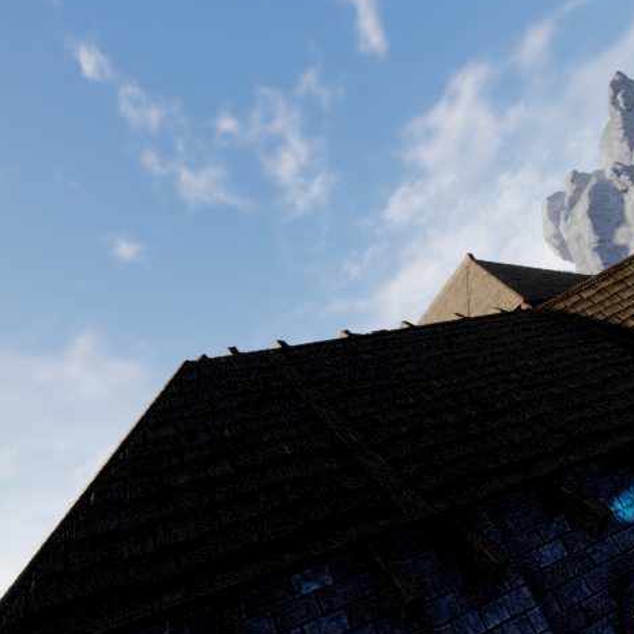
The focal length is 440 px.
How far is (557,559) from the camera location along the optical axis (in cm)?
433

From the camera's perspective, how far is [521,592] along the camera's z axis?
12.5ft

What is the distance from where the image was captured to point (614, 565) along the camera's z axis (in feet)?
14.6

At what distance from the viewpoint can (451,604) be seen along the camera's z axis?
141 inches

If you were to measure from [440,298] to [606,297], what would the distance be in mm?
16385

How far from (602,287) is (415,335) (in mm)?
4136

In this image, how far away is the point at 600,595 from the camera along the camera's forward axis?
421 centimetres

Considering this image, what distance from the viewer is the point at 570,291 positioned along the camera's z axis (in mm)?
9217

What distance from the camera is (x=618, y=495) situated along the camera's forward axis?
16.5 ft

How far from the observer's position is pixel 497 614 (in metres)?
3.63

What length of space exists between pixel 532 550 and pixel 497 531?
0.56 meters

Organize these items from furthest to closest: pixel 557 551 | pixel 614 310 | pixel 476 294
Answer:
pixel 476 294 → pixel 614 310 → pixel 557 551

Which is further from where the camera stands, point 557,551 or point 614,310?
point 614,310

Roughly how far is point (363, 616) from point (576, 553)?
2487 mm

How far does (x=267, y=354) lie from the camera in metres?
6.69

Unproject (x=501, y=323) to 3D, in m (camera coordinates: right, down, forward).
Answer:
(3.50, 0.18, 8.46)

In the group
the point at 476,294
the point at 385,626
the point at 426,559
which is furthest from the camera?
the point at 476,294

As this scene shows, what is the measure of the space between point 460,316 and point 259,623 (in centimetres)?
719

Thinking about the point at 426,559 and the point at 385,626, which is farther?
the point at 426,559

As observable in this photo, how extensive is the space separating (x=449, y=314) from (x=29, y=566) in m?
21.7

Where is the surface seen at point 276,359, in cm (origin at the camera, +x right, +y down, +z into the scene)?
(-62, 69, 651)

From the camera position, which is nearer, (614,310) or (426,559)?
(426,559)

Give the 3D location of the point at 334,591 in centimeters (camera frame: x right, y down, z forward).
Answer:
(14, 240, 358)
